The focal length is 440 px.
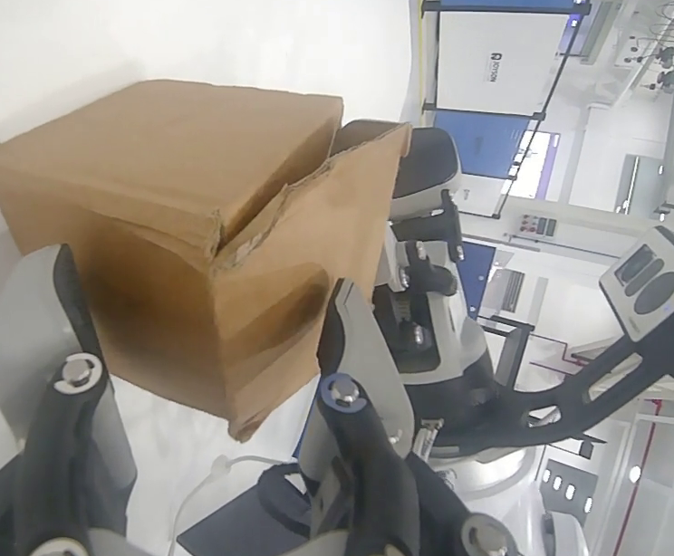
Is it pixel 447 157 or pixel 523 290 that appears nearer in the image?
pixel 447 157

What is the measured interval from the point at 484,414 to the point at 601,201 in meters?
7.273

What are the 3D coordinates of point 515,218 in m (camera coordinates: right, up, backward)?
(2.483, 0.836, -6.929)

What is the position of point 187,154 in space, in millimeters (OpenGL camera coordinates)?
(-39, 33, -111)

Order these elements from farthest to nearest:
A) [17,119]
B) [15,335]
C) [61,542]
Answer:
1. [17,119]
2. [15,335]
3. [61,542]

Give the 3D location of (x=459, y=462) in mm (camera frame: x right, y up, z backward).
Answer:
(58, -89, -224)

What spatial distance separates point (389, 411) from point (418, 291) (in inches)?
4.01

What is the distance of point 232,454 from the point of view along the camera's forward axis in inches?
14.65

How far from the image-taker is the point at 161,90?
146 millimetres

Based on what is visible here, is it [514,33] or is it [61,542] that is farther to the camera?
[514,33]

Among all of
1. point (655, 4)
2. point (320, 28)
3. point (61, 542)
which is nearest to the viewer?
point (61, 542)

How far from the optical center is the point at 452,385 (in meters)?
0.221

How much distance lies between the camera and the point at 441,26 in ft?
13.617

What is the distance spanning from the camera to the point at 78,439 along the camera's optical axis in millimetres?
70

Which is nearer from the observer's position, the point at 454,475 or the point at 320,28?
the point at 454,475

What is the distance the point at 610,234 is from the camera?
6.529 m

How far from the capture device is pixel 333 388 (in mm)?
92

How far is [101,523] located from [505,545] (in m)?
0.068

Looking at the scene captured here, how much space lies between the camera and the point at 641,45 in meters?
5.520

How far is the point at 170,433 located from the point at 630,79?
7.077 metres

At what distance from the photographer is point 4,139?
0.353 feet

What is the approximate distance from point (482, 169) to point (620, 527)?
4.976 m

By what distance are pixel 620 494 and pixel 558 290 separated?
9.131 ft
